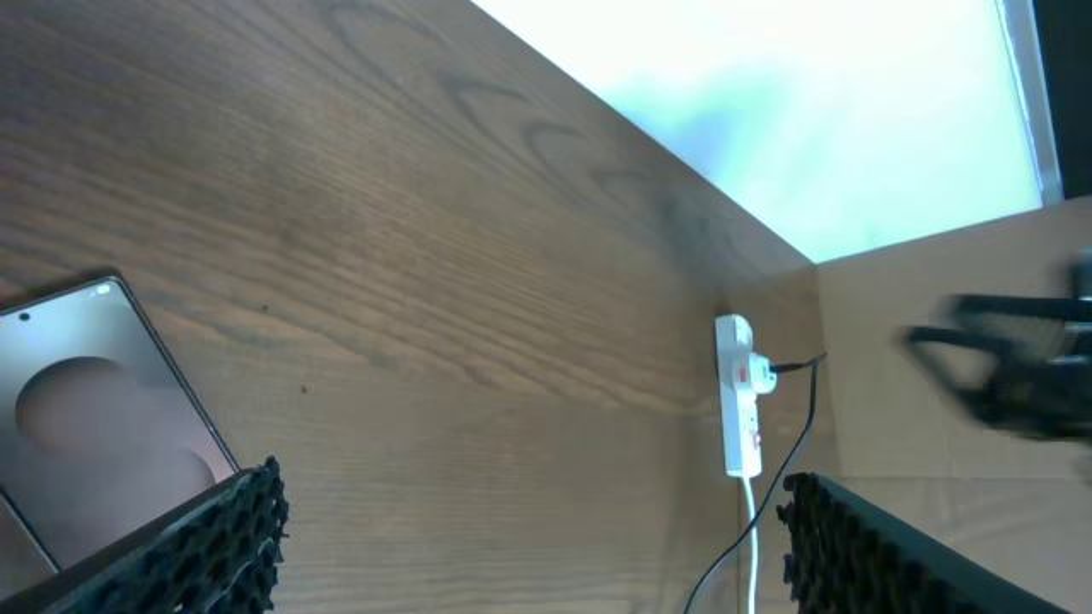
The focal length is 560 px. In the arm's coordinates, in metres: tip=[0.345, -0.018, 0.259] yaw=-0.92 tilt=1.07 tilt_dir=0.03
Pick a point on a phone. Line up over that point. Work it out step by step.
Phone: pixel (115, 452)
Spot straight below the gripper: (153, 495)
Error right in the image ~ -0.020 m
Error up in the image ~ 0.019 m
Image right, in the arm's axes = (cos(yaw), sin(yaw)) = (cos(-0.92), sin(-0.92)) = (0.606, -0.796)
Image up, in the arm's axes = (-sin(yaw), cos(yaw)) = (0.796, 0.606)
Move = error right * image right + error up * image up = -0.020 * (0.606, -0.796) + 0.019 * (0.796, 0.606) = (0.003, 0.027) m
Goal = tip + move = (0.345, -0.018) + (0.003, 0.027) = (0.348, 0.009) m
Length of the move = sqrt(0.003**2 + 0.027**2) = 0.027 m
Already lined up (within 0.02 m)? 0.027 >= 0.02, so no
